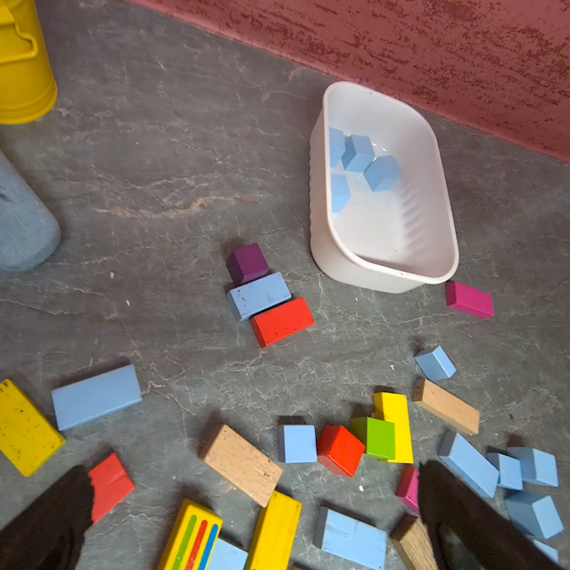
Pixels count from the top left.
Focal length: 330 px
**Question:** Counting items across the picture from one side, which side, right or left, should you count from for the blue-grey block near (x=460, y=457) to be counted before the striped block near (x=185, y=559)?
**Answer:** right

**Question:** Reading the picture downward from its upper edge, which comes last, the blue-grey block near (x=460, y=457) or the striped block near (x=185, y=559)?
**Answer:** the striped block

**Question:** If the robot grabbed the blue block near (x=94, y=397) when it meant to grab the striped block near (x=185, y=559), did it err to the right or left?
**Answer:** left

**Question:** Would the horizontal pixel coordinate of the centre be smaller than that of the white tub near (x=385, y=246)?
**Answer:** yes

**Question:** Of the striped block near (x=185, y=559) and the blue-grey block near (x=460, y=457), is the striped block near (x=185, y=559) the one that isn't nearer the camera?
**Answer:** no

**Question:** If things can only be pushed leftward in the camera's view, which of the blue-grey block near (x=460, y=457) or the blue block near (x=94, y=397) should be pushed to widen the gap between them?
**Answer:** the blue block

